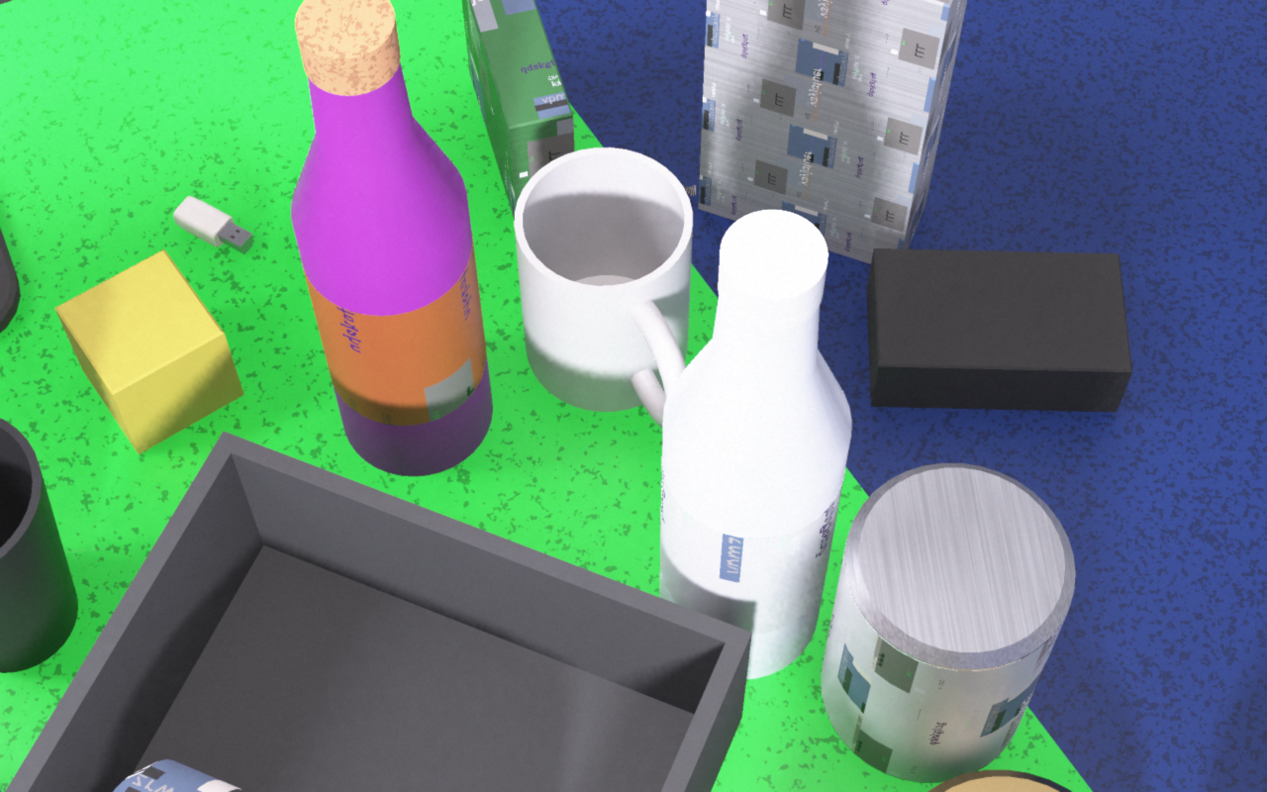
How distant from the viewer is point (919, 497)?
0.66 m

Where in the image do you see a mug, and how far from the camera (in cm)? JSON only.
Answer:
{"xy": [605, 244], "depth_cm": 81.4}

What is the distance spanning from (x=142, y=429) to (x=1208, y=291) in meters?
0.43

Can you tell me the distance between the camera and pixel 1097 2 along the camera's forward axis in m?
0.92

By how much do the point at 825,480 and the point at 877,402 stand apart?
0.580 feet

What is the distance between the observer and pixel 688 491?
64.0 centimetres

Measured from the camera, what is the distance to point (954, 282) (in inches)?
31.43

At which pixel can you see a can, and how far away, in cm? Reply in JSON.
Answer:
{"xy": [943, 620], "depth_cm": 63.8}

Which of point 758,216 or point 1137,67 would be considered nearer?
point 758,216

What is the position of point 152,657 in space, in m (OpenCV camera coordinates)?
(-0.168, 0.091, 0.706)

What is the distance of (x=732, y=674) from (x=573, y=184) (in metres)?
0.21

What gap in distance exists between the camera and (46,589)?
712mm

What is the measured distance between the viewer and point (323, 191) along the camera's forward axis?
65.6 cm

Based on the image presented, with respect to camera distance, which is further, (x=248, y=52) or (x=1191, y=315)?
(x=248, y=52)

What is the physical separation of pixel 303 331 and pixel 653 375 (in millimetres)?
149

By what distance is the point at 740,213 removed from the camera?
84.6 cm

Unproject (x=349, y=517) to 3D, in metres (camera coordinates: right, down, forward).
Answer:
(-0.100, 0.043, 0.714)

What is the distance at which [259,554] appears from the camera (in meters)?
0.77

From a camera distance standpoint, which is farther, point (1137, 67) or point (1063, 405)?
point (1137, 67)
